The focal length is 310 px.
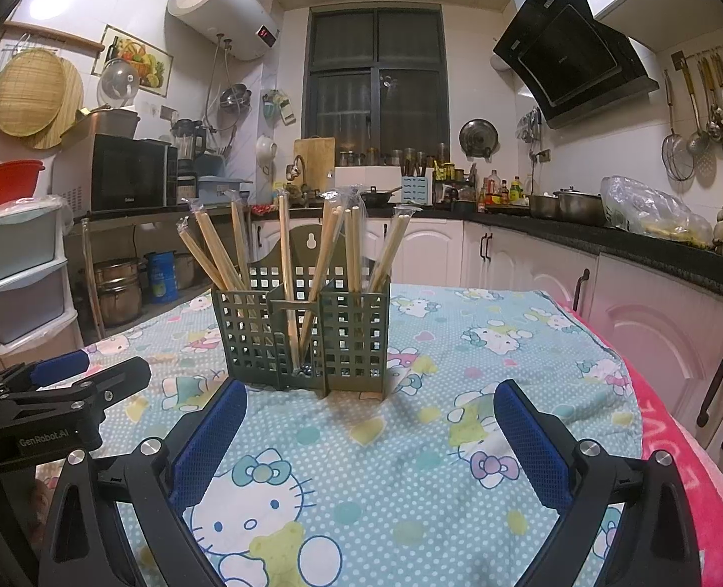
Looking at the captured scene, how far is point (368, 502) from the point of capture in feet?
0.555

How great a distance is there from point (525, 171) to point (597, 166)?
0.829 meters

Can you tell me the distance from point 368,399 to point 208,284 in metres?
1.324

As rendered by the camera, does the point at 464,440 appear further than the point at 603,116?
No

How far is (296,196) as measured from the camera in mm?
2061

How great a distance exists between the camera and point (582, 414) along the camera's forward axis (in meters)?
0.220

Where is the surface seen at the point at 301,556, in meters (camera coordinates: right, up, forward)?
(-0.036, -0.150, 0.125)

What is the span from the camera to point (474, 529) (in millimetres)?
138

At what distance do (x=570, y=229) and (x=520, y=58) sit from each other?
1.305 m

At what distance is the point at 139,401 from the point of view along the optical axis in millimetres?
250

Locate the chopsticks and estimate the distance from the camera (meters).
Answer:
[326,250], 0.254 meters

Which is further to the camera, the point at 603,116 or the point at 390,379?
the point at 603,116

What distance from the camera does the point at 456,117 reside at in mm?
1962

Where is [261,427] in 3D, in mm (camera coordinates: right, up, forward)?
(-88, -116, 241)

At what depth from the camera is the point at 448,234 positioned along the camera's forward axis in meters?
1.667

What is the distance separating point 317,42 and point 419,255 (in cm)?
214.6

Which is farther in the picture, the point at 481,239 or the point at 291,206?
the point at 291,206

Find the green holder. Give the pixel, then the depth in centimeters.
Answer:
(302, 333), 29.7 centimeters

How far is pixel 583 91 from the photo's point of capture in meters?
0.872

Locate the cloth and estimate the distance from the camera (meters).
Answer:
(423,469), 0.196 meters
